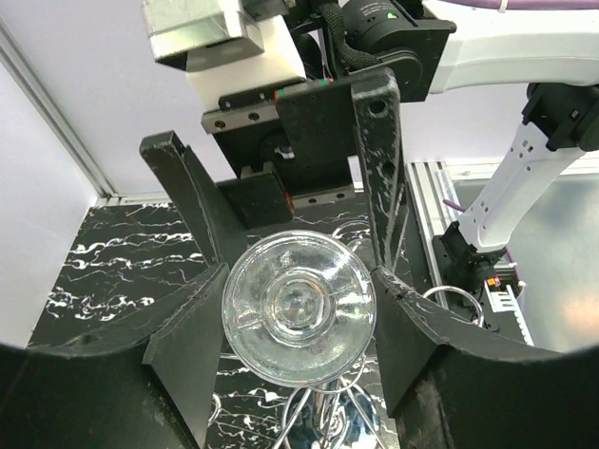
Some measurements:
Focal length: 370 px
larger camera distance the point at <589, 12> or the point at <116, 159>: point at <116, 159>
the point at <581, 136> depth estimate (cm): 36
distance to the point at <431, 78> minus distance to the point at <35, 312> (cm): -41
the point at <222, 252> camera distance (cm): 22
